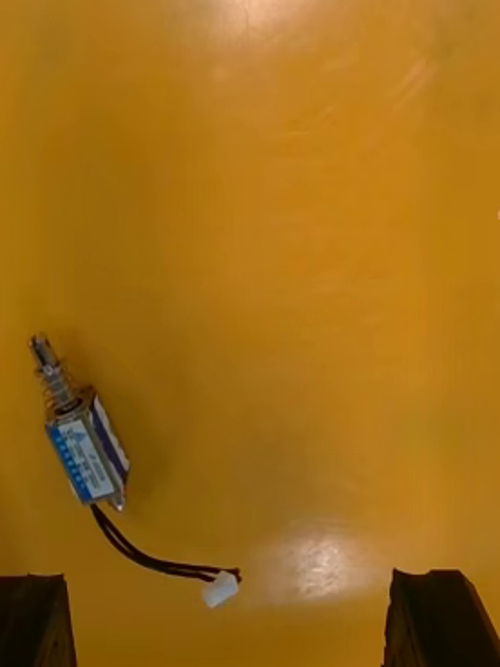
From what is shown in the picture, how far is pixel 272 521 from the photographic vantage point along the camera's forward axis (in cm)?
23.9

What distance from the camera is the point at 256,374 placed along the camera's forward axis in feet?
0.706

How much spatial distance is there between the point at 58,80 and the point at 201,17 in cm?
3.9

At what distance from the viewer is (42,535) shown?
233 millimetres

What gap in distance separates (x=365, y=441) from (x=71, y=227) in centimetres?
11.2

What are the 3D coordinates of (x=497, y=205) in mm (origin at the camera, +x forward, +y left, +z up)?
(199, -70, 36)

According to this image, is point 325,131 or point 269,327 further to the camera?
point 269,327

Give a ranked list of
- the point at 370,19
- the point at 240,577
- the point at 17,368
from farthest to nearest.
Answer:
the point at 240,577 > the point at 17,368 > the point at 370,19

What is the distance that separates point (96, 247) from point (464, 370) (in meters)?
0.117

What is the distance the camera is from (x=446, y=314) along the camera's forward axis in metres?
0.213

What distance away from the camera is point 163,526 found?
236 mm

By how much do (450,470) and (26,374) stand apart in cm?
13.7

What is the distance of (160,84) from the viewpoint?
176 millimetres

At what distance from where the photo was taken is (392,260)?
20.4 centimetres

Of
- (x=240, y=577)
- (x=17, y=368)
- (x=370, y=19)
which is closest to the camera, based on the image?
(x=370, y=19)

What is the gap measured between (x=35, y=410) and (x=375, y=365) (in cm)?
10.3

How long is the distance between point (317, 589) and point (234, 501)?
4.8cm

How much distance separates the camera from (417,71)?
18.1 centimetres

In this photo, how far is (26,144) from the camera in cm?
18.0

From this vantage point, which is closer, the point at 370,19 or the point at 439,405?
the point at 370,19

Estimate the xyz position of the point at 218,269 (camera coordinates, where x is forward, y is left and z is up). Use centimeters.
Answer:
(20.0, 0.9, 1.8)

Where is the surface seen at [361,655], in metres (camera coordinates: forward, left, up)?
(0.267, -0.040, -0.114)
